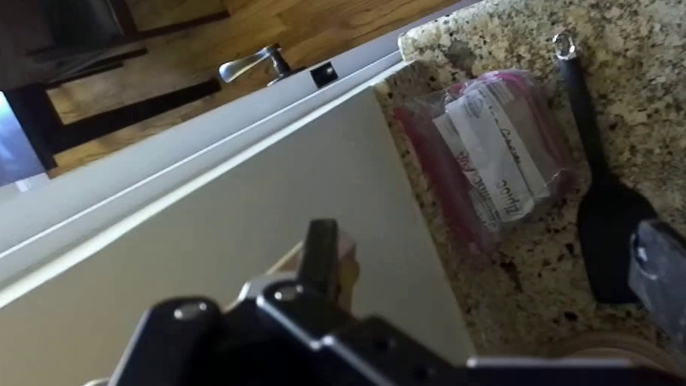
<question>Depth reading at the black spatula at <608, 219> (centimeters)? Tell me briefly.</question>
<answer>Roughly 63.4 centimetres.</answer>
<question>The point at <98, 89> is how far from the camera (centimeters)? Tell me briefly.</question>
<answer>I'd say 211.7 centimetres.</answer>
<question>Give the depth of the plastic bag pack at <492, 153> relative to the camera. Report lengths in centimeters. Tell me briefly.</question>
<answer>The plastic bag pack at <492, 153> sits about 60.0 centimetres away.</answer>
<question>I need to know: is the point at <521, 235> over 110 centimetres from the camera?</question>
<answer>No.</answer>
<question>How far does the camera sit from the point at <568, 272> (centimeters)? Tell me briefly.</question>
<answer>Around 69.3 centimetres.</answer>
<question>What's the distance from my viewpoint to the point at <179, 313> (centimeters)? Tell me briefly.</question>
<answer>It's about 10.7 centimetres away.</answer>
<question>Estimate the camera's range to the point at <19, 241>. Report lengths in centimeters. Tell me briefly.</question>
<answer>39.2 centimetres from the camera.</answer>
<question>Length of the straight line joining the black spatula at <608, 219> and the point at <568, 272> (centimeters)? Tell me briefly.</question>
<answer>The distance is about 9.6 centimetres.</answer>
